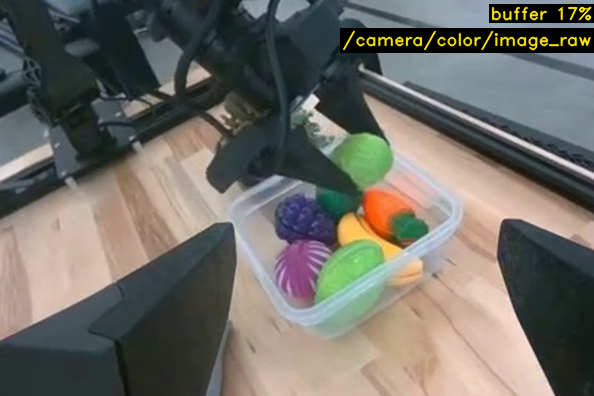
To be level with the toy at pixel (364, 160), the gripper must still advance 24 centimetres.
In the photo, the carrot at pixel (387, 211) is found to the right of the gripper.
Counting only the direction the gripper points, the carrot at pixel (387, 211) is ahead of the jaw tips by 29 centimetres.
